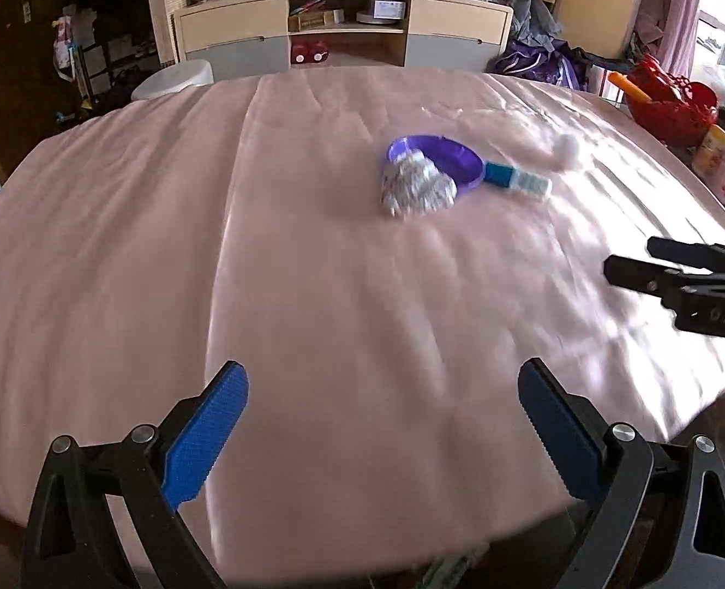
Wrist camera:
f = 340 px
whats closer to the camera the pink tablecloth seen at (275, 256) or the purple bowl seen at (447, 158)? pink tablecloth
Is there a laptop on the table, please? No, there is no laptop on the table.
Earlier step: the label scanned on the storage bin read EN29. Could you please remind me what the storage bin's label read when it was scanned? The storage bin's label read EN29.
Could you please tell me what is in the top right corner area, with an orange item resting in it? It is a red, basket-like container.
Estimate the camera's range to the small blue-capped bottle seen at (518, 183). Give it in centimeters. 23.2
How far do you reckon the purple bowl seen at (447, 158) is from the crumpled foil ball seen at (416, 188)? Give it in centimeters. 8.5
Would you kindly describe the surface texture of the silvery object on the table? Crumpled and shiny
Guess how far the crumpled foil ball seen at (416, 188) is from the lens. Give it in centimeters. 20.1
